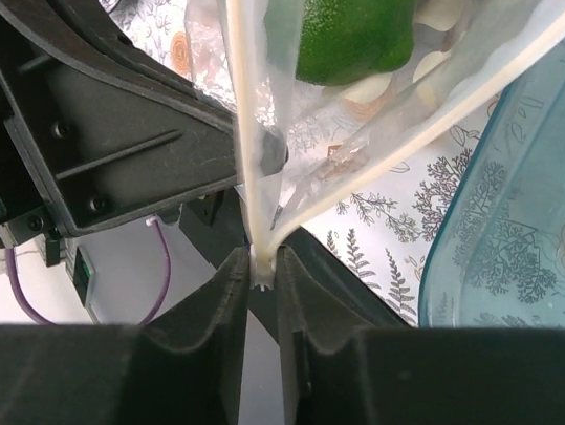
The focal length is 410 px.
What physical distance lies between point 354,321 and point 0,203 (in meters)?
0.13

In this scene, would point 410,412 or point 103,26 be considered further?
point 103,26

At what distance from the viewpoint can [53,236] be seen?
6.32 inches

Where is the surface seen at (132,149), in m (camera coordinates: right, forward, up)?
(-0.053, 0.143, 0.022)

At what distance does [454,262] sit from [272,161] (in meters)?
0.15

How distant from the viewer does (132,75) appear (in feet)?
0.45

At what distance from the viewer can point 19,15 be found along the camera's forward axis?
0.409 ft

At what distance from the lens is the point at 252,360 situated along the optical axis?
0.42m

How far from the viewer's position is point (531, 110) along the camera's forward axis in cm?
19.1

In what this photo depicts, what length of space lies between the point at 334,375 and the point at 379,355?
0.01 m

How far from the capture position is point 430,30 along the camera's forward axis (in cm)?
20.9

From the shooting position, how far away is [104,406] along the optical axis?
30 mm

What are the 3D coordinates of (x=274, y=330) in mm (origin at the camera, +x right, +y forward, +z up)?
(-8, 376, -106)

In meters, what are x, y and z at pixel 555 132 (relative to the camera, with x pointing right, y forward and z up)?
(0.122, 0.187, 0.036)

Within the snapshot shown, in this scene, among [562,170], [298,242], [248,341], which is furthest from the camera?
[248,341]

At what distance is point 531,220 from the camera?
20.2cm

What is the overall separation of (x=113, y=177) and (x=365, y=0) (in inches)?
4.33

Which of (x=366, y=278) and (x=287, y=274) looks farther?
(x=366, y=278)

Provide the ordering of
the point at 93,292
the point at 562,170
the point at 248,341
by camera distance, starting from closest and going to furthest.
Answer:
the point at 562,170 → the point at 248,341 → the point at 93,292

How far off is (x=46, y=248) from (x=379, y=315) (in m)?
0.85

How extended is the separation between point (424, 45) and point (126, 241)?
0.51 meters

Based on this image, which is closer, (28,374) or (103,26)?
(28,374)

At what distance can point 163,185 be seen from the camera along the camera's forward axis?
5.83 inches
